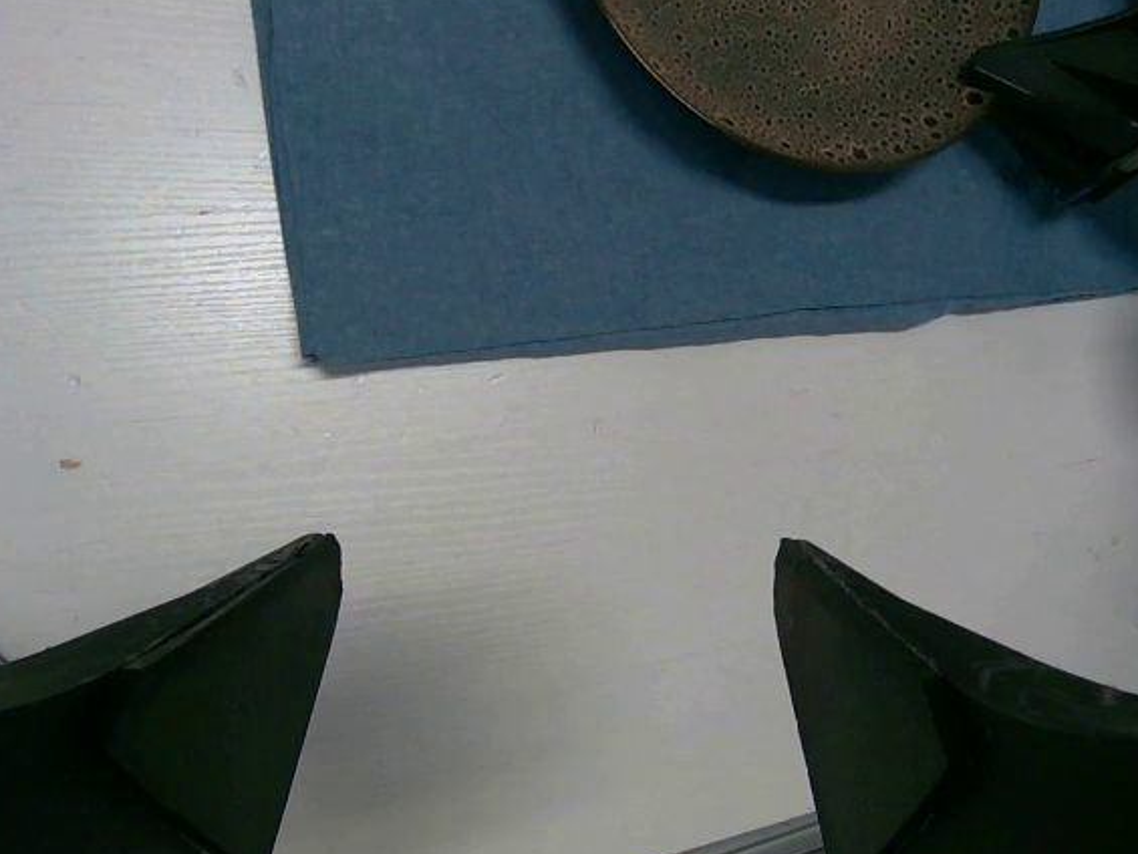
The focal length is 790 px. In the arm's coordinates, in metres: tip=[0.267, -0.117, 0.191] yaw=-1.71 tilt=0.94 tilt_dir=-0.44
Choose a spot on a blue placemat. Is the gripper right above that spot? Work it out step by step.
Blue placemat: at (496, 188)
Spot straight below the gripper: (402, 507)
Error right in the picture ≈ 0.036 m
Error up in the picture ≈ 0.128 m
Picture right, in the arm's axes = (cos(yaw), sin(yaw)) = (cos(-1.71), sin(-1.71)) = (-0.139, -0.990)
Picture up, in the arm's axes = (-sin(yaw), cos(yaw)) = (0.990, -0.139)
Move = error right × picture right + error up × picture up = 0.036 × (-0.139, -0.990) + 0.128 × (0.990, -0.139) = (0.122, -0.053) m
Target = tip + move = (0.267, -0.117) + (0.122, -0.053) = (0.389, -0.170) m
Distance to move = √(0.122² + (-0.053)²) = 0.133 m
Lined up (within 0.02 m)? 0.133 ≥ 0.02, so no
